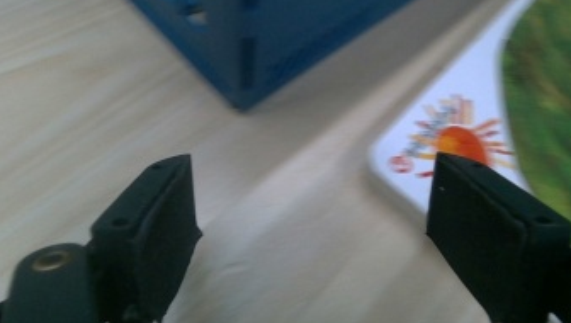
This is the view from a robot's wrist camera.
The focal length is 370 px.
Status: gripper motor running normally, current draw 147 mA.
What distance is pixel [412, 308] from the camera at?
Approx. 120 mm.
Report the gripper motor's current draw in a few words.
147 mA
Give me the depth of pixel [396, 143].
Approx. 132 mm.
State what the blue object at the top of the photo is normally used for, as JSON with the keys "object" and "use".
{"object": "blue plastic basket or bin", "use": "holding and storing items"}
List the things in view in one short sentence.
A blue plastic container, a flat white and green item with a sun-like picture, and two black gripper fingers are in view over a pale wooden surface.
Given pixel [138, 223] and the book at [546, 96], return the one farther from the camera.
The book at [546, 96].
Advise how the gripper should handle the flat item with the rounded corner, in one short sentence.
Grip it gently by its edge, taking care not to bend or scratch the printed surface.
